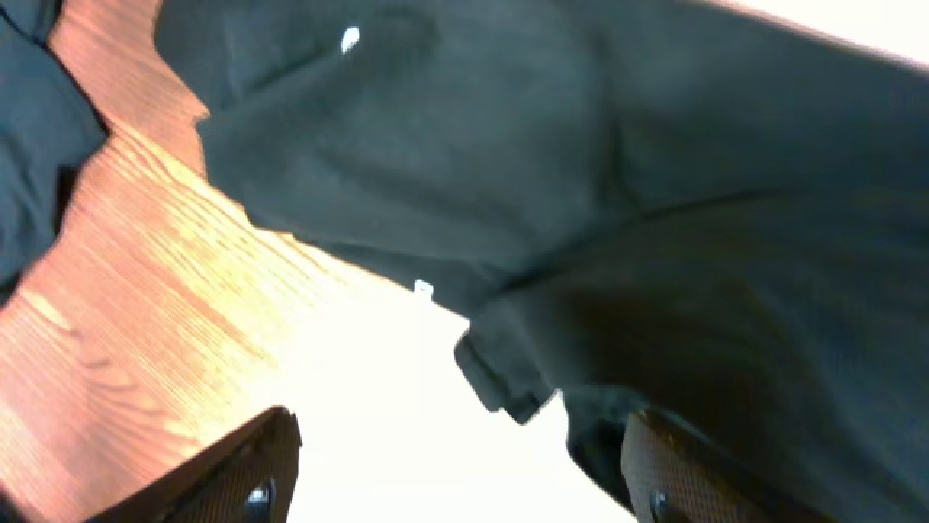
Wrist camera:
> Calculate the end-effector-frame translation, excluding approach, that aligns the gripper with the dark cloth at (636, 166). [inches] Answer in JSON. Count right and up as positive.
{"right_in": 2.7, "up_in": 1.1}
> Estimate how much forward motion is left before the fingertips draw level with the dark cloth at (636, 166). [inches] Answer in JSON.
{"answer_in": 4.3}
